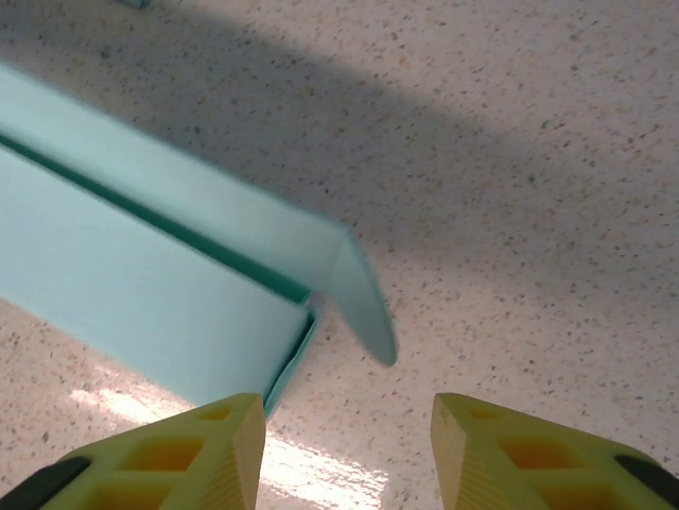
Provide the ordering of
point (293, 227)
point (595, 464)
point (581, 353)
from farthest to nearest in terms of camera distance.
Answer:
point (581, 353) > point (293, 227) > point (595, 464)

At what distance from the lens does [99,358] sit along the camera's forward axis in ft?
0.76

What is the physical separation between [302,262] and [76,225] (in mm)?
73

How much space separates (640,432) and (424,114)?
209 mm

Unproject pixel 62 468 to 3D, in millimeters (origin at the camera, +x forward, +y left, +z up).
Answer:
(61, 42, -31)

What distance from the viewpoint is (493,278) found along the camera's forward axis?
22.7 centimetres

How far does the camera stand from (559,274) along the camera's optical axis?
22.6 centimetres

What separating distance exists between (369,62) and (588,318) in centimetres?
18.7

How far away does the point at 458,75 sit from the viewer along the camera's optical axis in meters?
0.23

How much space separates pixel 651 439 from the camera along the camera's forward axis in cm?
22.1

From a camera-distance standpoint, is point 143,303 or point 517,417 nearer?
point 517,417

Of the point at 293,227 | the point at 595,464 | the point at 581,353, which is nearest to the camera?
the point at 595,464

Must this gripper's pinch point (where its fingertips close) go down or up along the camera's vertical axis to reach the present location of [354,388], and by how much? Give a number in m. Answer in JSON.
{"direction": "down", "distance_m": 0.036}

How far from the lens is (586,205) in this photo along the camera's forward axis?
228 mm

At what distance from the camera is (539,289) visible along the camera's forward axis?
0.743ft

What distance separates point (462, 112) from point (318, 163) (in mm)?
85

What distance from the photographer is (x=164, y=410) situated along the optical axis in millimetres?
229

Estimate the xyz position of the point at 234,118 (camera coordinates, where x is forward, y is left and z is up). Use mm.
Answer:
(235, 60, 80)

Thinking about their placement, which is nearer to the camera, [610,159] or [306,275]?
[306,275]

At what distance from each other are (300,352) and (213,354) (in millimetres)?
27

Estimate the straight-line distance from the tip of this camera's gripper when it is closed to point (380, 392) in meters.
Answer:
0.14

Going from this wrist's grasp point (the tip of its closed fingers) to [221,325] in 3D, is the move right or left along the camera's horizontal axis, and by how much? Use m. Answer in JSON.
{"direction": "left", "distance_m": 0.038}

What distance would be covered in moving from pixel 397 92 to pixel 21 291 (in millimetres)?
198

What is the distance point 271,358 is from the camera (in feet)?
0.41

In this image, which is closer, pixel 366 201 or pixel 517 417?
pixel 517 417

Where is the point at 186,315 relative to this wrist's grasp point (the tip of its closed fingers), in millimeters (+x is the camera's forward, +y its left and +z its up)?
(33, 48, 18)

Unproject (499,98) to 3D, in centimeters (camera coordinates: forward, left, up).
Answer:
(23.1, -8.9, 9.0)
